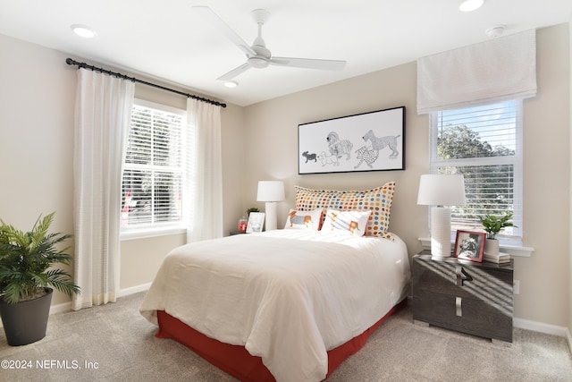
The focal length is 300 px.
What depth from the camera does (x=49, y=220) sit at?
247 cm

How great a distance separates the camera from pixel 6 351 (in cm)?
219

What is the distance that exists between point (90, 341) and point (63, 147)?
71.7 inches

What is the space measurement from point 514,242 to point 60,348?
3.69 m

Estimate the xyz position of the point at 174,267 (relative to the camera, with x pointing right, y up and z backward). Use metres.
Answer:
(-0.84, -0.57, -2.29)

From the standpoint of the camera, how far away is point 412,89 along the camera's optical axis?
313 cm

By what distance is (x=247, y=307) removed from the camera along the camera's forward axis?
1.78 m

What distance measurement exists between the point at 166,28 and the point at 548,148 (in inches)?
129

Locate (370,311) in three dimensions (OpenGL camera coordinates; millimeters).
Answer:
(612, -874, -2191)

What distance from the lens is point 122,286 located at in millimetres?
3379

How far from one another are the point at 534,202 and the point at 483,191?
368 millimetres

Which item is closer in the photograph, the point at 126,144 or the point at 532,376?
the point at 532,376

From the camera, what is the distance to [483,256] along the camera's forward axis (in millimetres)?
2443

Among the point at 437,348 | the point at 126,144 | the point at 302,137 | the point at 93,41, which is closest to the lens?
the point at 437,348

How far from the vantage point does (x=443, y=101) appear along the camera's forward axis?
9.48 feet

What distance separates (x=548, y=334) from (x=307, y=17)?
315 cm

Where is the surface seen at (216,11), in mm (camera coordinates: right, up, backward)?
(-515, 1337, -2252)

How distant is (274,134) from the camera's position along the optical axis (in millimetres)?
4387

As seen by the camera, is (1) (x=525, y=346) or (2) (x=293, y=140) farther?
(2) (x=293, y=140)

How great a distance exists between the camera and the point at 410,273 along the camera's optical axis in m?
3.03

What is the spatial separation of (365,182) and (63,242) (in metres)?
3.19

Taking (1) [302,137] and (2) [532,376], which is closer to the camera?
(2) [532,376]

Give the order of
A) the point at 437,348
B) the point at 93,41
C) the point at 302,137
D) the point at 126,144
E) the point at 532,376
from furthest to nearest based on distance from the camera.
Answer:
the point at 302,137 > the point at 126,144 > the point at 93,41 > the point at 437,348 > the point at 532,376
